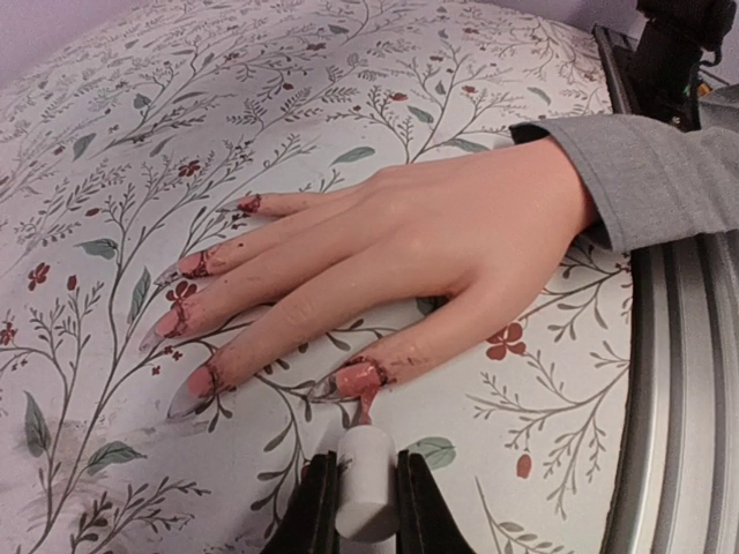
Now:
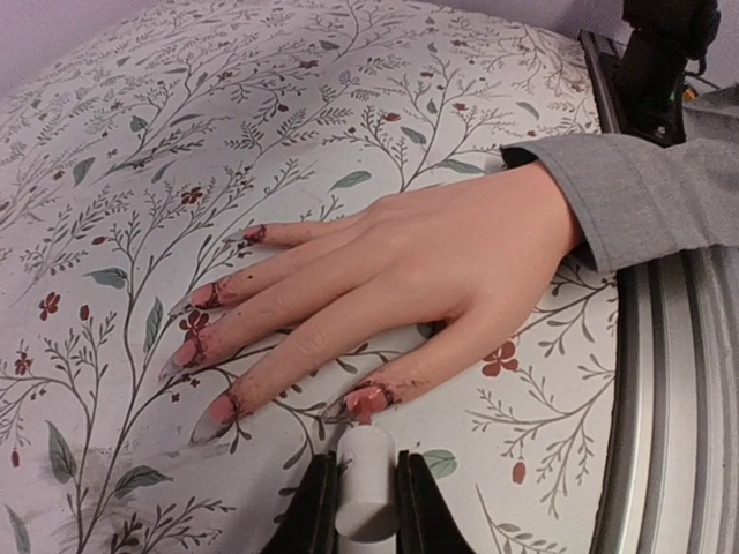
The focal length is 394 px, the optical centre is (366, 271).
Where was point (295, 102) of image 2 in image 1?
[300, 81]
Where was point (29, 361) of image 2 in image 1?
[13, 331]
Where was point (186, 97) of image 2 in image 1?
[191, 76]
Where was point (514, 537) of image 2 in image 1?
[516, 537]
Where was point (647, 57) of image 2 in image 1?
[661, 47]
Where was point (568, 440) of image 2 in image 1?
[579, 432]
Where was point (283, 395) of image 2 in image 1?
[268, 370]
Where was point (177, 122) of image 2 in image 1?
[180, 100]
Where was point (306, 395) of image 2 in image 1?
[293, 372]
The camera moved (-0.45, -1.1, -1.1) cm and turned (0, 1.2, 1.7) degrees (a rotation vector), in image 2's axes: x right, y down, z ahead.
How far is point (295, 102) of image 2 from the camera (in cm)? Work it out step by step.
Match in image 1: (300, 81)
Lens distortion: too large to triangulate
Estimated depth ≈ 27.3 cm
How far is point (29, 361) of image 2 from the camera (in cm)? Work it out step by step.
Match in image 1: (13, 331)
Lens distortion: too large to triangulate
Estimated depth ≈ 14.6 cm
